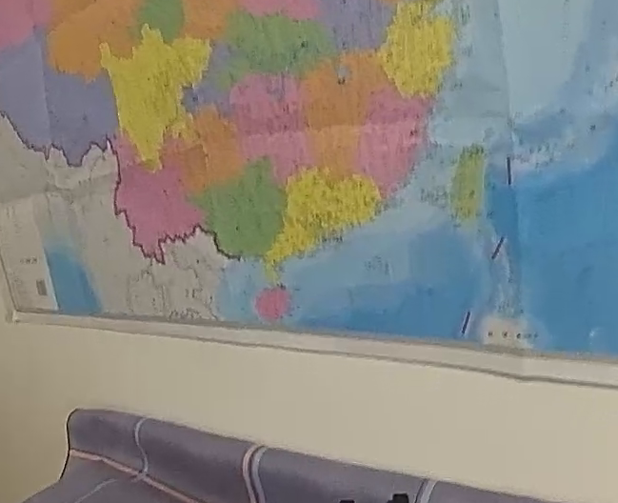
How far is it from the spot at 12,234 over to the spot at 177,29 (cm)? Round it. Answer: Approximately 41 centimeters.
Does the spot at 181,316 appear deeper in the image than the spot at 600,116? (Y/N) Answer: Y.
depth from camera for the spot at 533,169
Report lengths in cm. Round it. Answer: Approximately 32 centimeters.
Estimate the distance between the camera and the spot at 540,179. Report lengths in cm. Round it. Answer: Approximately 32 centimeters.
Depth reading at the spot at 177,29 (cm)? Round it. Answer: Approximately 45 centimeters.
